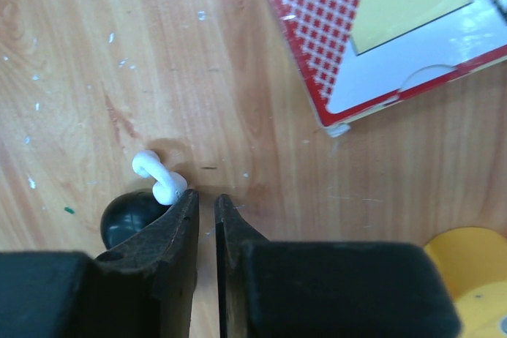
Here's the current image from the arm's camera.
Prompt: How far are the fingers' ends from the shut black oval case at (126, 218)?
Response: roughly 3.7 cm

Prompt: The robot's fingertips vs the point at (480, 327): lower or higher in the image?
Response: higher

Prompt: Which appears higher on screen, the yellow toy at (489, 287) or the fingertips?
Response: the fingertips

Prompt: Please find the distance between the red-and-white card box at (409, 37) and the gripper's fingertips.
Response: roughly 10.1 cm

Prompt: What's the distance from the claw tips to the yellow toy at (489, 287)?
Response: roughly 11.0 cm

